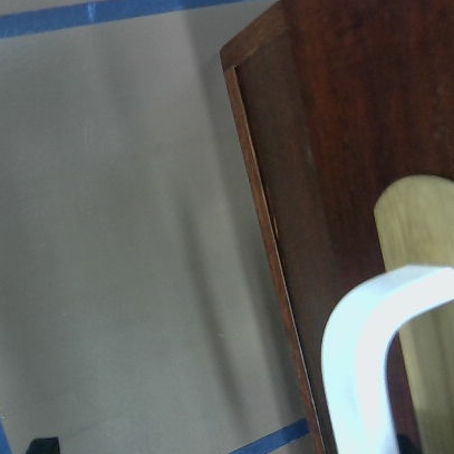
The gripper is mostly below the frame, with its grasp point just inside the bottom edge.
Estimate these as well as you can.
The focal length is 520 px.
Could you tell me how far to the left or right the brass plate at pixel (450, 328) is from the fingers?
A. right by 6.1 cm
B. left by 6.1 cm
A
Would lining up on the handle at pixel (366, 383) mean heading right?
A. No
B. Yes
B
